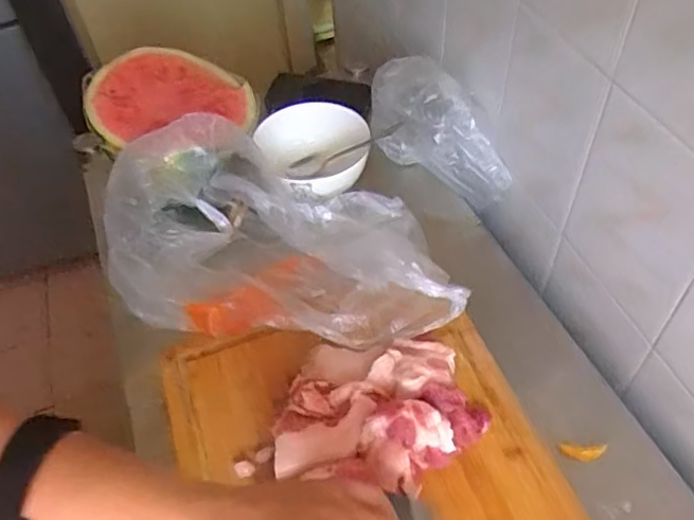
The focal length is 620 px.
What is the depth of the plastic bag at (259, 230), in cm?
60.6
